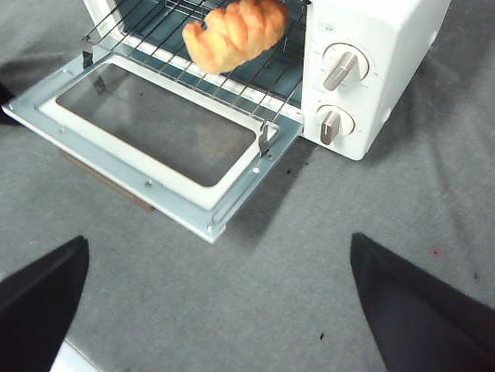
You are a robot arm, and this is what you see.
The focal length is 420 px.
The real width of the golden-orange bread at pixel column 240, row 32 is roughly 0.049 m.
